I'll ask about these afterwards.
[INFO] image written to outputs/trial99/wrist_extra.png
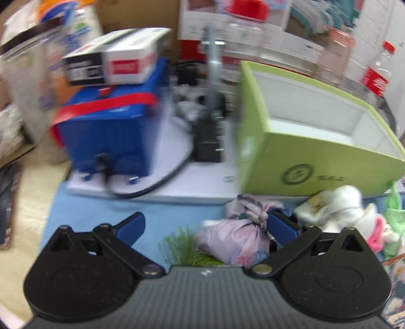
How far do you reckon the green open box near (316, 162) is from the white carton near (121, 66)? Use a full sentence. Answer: The white carton near (121, 66) lies at a distance from the green open box near (316, 162) of about 221 mm.
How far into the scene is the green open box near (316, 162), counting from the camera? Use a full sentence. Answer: From the lens, the green open box near (316, 162) is about 167 mm away.
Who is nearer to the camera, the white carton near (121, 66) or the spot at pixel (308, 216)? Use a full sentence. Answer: Between the white carton near (121, 66) and the spot at pixel (308, 216), the lens is nearest to the white carton near (121, 66).
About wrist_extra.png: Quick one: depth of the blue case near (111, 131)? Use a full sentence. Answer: The blue case near (111, 131) has a depth from the camera of 155 mm.
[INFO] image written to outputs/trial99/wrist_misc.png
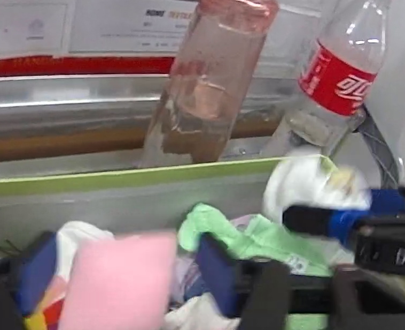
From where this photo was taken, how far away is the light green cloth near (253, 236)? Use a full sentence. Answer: The light green cloth near (253, 236) lies at roughly 250 mm from the camera.
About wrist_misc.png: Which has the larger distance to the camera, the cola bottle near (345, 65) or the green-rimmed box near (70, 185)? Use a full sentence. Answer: Looking at the cola bottle near (345, 65) and the green-rimmed box near (70, 185), the one further back is the cola bottle.
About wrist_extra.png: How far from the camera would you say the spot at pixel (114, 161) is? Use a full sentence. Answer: In camera coordinates, the spot at pixel (114, 161) has a depth of 184 mm.
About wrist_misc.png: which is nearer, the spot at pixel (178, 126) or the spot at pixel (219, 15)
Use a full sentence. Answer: Between the spot at pixel (178, 126) and the spot at pixel (219, 15), the one more in the foreground is the spot at pixel (219, 15).
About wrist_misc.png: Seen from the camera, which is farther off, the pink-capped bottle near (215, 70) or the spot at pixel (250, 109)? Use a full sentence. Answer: Of the pink-capped bottle near (215, 70) and the spot at pixel (250, 109), the one farther from the camera is the spot at pixel (250, 109).
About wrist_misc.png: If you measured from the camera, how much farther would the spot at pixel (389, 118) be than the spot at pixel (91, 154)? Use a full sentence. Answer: The front-to-back separation from the spot at pixel (91, 154) back to the spot at pixel (389, 118) is 112 mm.
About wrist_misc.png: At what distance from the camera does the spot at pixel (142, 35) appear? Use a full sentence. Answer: The spot at pixel (142, 35) has a depth from the camera of 347 mm.
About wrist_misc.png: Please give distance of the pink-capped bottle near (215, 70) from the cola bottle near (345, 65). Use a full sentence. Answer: The estimated distance from the cola bottle near (345, 65) to the pink-capped bottle near (215, 70) is 121 mm.
